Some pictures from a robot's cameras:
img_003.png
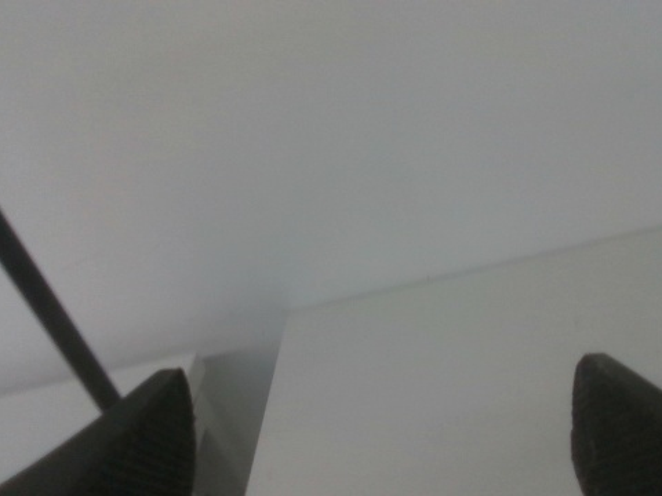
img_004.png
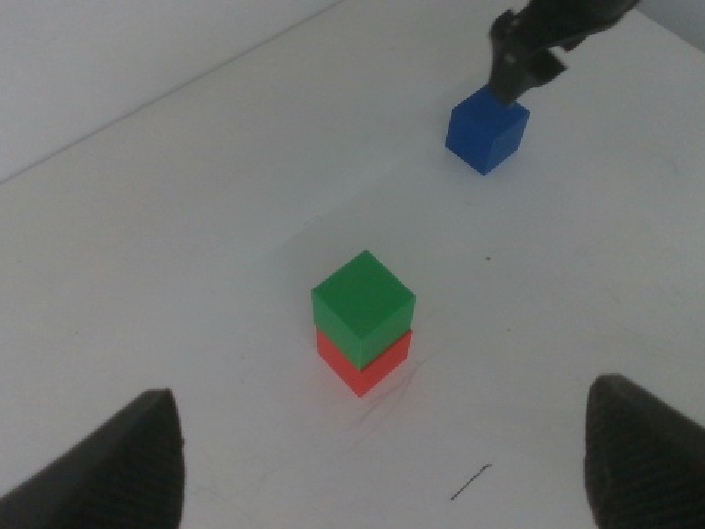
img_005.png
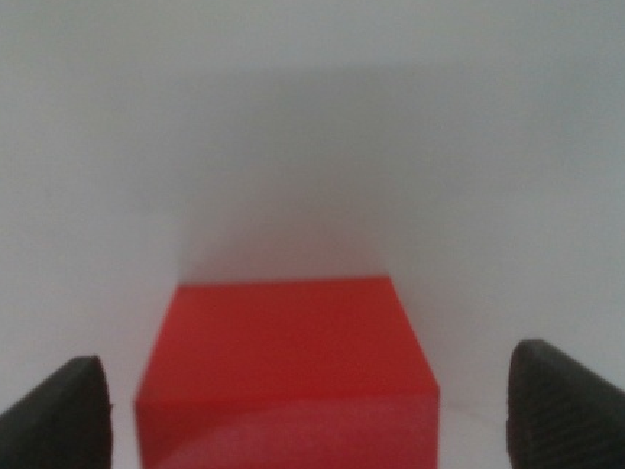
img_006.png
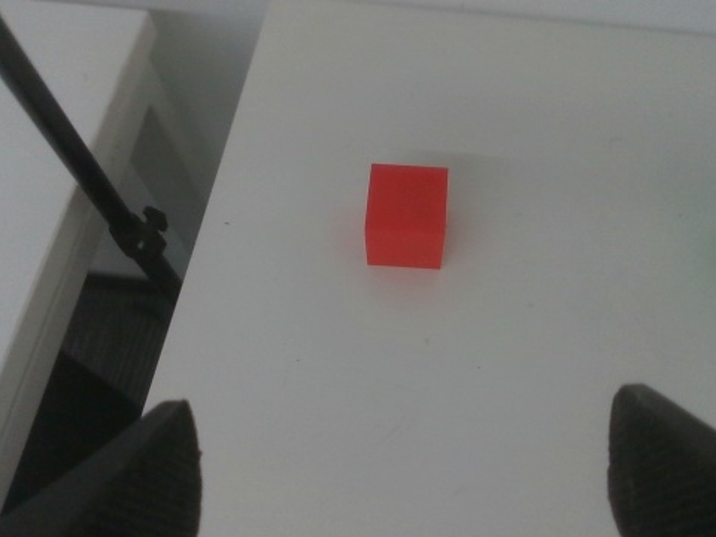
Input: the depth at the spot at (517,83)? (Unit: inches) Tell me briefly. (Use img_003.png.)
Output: Depth: 22.4in.
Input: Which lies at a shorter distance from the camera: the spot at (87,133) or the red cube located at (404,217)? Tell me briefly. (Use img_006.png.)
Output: The red cube located at (404,217) is the nearer one.
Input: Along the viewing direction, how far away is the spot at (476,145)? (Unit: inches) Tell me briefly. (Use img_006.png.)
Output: The depth is 19.7in.
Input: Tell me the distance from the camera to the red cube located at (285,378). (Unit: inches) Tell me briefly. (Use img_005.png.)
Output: Roughly 4.5in from the viewpoint.
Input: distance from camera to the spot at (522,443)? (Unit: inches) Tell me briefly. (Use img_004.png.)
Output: The depth is 19.4in.
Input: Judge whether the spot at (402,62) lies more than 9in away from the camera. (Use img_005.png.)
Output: No
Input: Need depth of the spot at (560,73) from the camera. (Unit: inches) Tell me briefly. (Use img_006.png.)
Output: Roughly 20.7in.
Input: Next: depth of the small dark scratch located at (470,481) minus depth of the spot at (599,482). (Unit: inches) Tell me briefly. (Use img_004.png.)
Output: Roughly 14.5in farther from the camera.
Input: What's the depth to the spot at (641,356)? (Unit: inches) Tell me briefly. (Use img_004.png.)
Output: The spot at (641,356) sits about 20.8in away.
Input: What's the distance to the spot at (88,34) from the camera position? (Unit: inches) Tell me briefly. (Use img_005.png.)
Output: Somewhere near 5.5in.
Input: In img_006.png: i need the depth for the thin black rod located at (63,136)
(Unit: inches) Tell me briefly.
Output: Around 16.5in.
